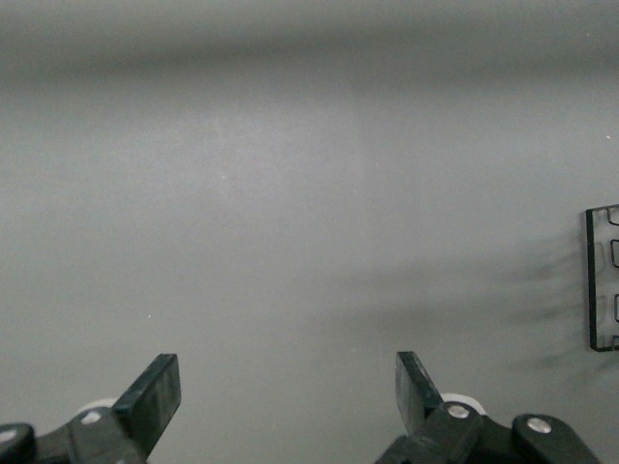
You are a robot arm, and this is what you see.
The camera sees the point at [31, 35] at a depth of 55 cm.
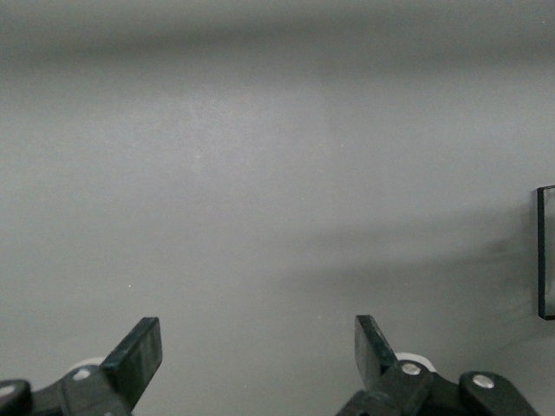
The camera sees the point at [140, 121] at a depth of 54 cm.
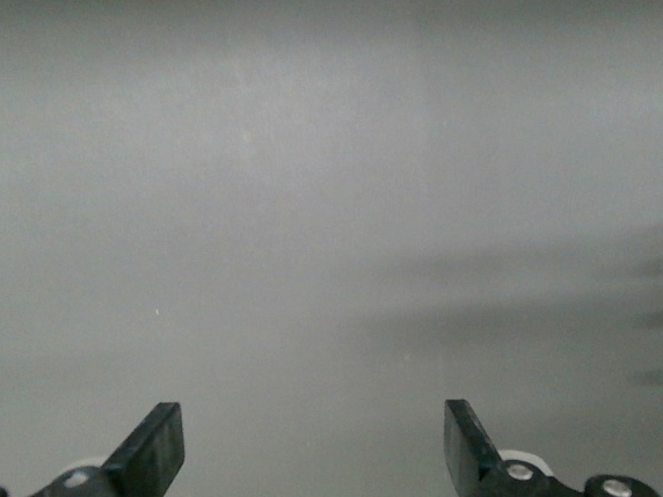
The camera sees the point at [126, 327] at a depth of 59 cm.
